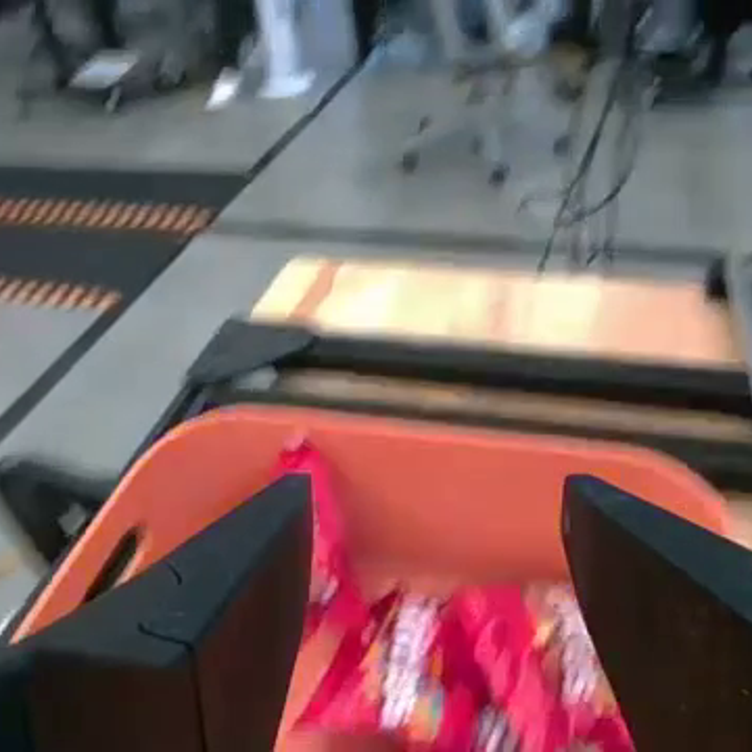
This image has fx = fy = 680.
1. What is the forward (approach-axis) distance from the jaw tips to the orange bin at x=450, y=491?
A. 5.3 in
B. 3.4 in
A.
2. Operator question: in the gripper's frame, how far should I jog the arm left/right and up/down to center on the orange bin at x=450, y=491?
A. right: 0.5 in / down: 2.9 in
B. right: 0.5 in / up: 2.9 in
A.
